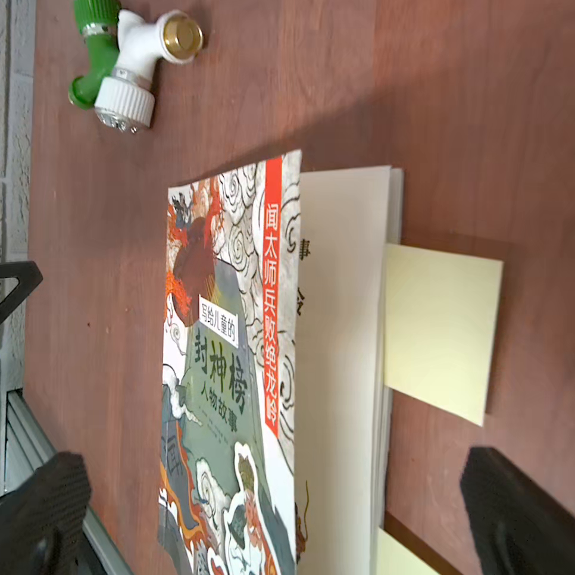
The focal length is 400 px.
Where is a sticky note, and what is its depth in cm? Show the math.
Position in the image: (441, 288)
Endpoints: (426, 402), (445, 252)
Span in pixels = √((445 - 426)² + (402 - 252)²) = 151 px
Real span ≈ 5.1 cm
Depth = focal length · real span / span in pixels = 400 · 5.1 / 151 = 13.5 cm
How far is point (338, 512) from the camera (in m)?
0.173
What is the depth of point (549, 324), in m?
0.119
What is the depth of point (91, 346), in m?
0.400
